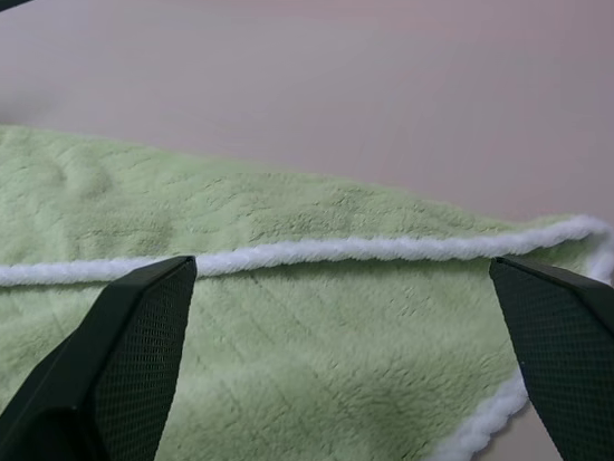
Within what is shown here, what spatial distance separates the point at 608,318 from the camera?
0.068 metres

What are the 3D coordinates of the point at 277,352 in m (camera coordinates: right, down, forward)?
(-0.010, 0.040, 0.146)

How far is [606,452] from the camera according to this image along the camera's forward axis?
0.066 m

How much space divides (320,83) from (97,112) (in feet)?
0.534

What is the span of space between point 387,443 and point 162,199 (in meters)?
0.153

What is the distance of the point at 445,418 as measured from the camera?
0.132 m

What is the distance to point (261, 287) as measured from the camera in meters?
0.168

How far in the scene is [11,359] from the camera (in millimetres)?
160

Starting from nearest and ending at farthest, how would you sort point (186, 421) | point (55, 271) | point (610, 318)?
1. point (610, 318)
2. point (186, 421)
3. point (55, 271)

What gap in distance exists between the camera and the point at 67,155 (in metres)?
0.262

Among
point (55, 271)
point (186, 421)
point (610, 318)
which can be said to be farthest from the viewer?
point (55, 271)

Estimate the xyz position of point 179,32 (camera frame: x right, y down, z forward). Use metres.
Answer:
(-0.127, -0.196, 0.430)

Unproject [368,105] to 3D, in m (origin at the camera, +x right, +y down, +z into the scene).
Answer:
(0.038, -0.077, 0.271)

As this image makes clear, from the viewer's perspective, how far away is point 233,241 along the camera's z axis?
7.23 inches

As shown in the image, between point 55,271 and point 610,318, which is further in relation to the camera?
point 55,271

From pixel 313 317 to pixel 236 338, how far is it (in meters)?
0.028

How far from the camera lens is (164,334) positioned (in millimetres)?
81

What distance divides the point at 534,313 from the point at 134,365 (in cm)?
7.3

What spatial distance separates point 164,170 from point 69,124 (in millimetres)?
119

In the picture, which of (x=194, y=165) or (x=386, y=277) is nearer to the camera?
(x=386, y=277)

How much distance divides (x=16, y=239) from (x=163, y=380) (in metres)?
0.176

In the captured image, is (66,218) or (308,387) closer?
(308,387)

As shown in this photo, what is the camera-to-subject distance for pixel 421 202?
184mm
